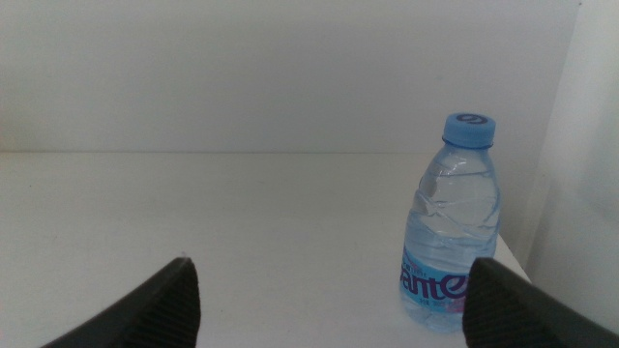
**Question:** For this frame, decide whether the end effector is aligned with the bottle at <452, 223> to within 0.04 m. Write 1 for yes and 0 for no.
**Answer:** 0

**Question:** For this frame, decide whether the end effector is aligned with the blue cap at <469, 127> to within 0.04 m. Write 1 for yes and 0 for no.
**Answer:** 0

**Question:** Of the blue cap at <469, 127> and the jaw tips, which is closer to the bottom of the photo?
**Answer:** the jaw tips

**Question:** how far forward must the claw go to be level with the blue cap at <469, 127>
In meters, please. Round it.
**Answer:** 0.17

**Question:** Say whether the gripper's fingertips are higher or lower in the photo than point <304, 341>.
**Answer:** higher

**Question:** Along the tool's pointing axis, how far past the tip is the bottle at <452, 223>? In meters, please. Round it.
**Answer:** 0.17

